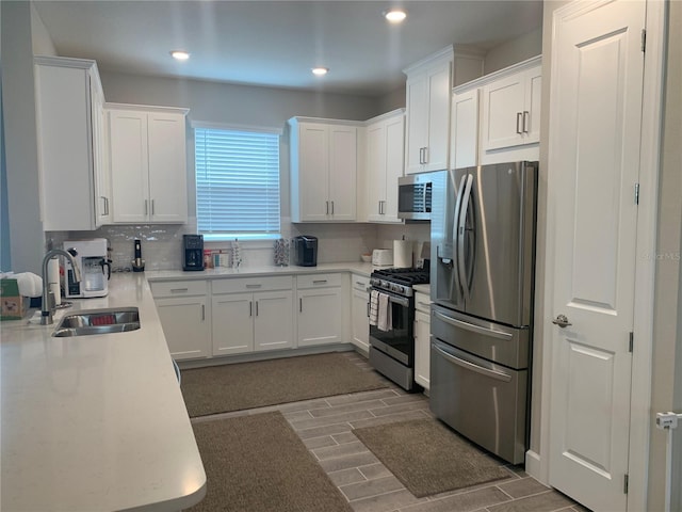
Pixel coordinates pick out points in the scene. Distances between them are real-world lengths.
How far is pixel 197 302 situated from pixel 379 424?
6.89 ft

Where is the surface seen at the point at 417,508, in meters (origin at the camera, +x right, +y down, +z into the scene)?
(0.39, 1.27, 2.57)

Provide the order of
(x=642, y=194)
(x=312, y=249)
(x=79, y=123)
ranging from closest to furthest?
(x=642, y=194), (x=79, y=123), (x=312, y=249)

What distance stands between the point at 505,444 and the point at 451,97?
252 cm

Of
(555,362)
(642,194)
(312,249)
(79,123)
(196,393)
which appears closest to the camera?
(642,194)

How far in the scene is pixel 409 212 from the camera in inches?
171

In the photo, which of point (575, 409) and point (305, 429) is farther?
point (305, 429)

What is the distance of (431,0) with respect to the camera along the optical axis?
10.2 ft

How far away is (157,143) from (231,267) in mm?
1411

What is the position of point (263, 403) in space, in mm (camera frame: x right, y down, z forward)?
(-600, 1146, 3945)

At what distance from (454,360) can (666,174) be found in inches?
66.9

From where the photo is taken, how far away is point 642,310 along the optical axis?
7.24 feet

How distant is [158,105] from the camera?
498 centimetres

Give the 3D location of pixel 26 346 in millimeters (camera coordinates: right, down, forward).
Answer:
(-1356, 388, 2188)

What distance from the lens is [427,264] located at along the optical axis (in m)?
4.73

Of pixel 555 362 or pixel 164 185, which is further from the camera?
pixel 164 185

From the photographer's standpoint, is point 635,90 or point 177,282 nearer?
point 635,90

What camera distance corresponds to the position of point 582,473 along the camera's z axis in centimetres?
254

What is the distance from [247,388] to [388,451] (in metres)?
1.55

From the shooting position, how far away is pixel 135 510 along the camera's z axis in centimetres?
98

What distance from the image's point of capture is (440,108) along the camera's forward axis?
4062mm

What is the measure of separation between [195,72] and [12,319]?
2.96m

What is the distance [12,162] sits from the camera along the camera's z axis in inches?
123
